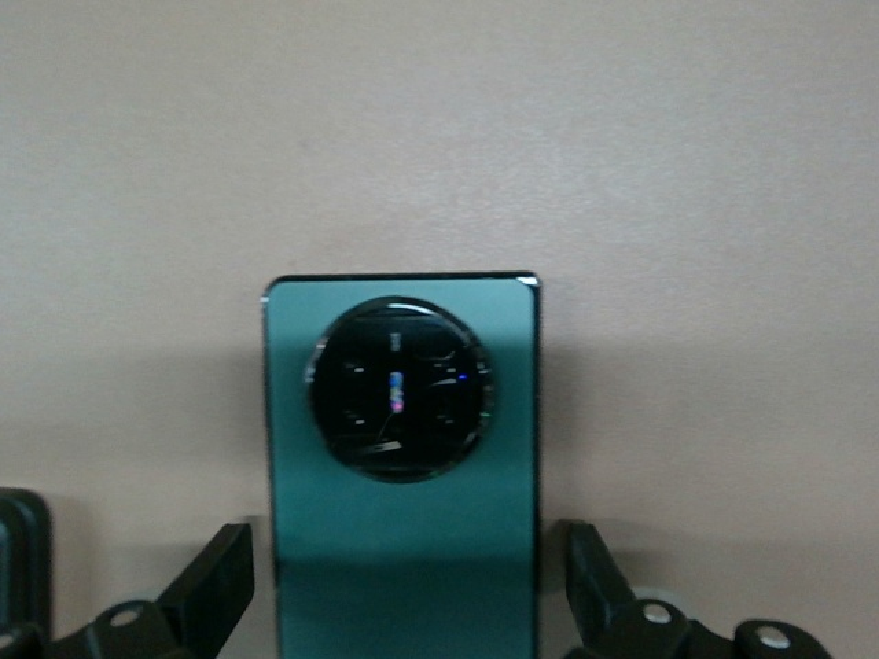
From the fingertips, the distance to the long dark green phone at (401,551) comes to 29 millimeters.
